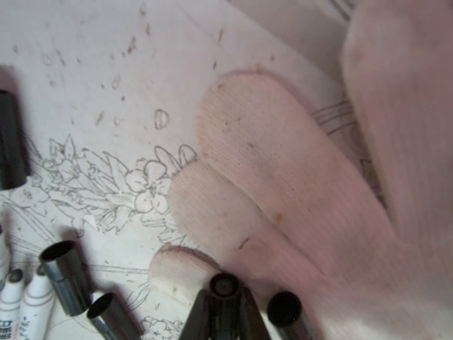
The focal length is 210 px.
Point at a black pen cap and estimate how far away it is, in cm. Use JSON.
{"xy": [59, 257], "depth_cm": 9.2}
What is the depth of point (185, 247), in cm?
9.3
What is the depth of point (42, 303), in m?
0.108
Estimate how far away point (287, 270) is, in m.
0.083
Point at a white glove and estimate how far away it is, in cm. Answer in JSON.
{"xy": [409, 289], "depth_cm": 7.8}
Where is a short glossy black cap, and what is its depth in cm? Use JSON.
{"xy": [111, 321], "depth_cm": 10.5}
